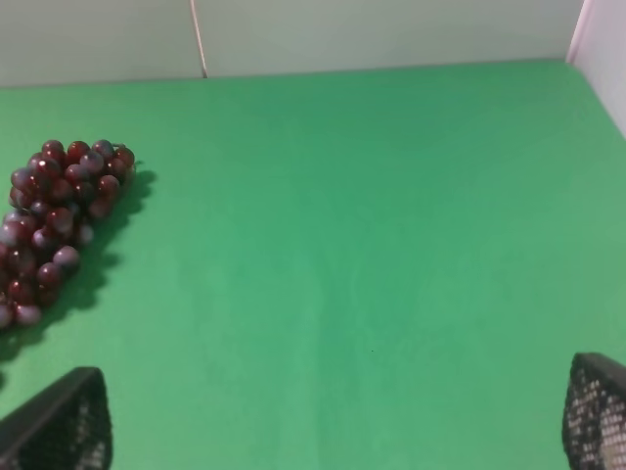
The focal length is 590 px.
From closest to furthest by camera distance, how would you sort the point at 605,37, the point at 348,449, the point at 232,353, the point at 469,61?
the point at 348,449 → the point at 232,353 → the point at 605,37 → the point at 469,61

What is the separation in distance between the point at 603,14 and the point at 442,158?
240 millimetres

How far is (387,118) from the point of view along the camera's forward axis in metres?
0.610

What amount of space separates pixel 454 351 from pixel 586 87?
38.5 centimetres

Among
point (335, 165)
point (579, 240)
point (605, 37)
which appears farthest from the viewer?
point (605, 37)

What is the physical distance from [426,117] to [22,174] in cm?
38.3

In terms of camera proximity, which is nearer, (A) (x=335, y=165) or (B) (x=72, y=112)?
(A) (x=335, y=165)

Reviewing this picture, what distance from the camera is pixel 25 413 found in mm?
95

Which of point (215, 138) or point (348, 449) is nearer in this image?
point (348, 449)

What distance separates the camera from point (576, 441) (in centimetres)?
11.6

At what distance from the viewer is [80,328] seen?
0.433 meters

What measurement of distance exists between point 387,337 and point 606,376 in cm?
32.3

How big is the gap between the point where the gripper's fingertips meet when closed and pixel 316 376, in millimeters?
290

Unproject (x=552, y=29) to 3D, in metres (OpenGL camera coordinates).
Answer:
(0.267, 0.231, -0.658)

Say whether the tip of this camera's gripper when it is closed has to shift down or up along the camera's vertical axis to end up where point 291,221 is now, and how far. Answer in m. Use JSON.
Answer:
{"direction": "up", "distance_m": 0.046}

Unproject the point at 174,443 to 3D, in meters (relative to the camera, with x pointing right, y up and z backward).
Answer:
(-0.085, -0.127, -0.372)

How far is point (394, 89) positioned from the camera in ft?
2.124

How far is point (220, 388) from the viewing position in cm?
39.7

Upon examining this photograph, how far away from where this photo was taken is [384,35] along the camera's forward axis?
647 mm

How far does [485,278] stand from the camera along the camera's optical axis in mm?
460

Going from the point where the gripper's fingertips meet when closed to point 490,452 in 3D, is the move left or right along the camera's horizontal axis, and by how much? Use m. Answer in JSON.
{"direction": "right", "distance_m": 0.105}

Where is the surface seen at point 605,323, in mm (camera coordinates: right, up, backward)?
(213, -61, -429)

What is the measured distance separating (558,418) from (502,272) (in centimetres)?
12.3

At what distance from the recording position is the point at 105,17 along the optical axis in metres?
0.607

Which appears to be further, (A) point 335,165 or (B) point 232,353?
(A) point 335,165

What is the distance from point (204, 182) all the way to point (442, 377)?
0.908ft

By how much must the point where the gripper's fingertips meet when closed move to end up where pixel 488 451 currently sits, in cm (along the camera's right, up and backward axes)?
(10.4, -10.0, -24.5)
